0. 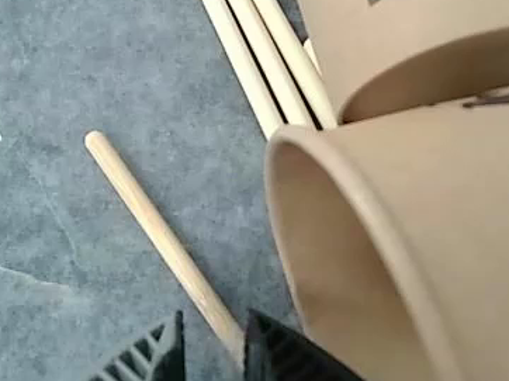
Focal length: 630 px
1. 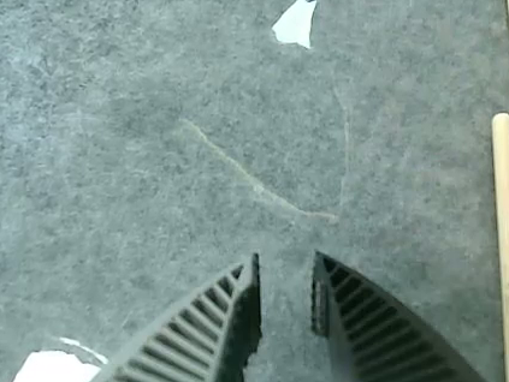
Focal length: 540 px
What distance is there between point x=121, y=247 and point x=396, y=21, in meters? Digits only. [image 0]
0.083
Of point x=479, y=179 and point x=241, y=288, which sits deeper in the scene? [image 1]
point x=479, y=179
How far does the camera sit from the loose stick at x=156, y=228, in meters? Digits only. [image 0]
0.154
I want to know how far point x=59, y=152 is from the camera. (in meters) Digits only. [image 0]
0.162
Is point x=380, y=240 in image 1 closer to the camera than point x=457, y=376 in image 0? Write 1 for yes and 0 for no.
0
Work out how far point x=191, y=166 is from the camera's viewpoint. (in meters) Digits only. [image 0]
0.161
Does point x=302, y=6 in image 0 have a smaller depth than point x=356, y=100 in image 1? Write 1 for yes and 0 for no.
1
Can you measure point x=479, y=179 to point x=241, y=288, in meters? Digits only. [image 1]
0.085
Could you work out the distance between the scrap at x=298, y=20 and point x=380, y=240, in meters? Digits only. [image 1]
0.077
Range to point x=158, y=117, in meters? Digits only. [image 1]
0.174
